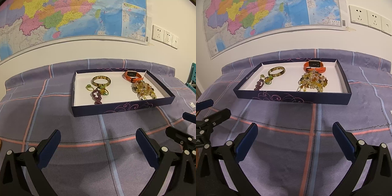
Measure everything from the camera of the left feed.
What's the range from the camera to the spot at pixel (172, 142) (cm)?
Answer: 13.6
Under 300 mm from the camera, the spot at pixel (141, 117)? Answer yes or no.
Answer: Yes
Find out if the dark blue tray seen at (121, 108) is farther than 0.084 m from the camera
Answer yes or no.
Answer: Yes
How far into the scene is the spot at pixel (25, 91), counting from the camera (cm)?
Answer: 27.2
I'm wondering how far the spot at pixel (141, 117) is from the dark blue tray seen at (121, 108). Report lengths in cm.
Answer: 5.4
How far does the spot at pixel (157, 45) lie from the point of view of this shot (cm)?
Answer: 37.7
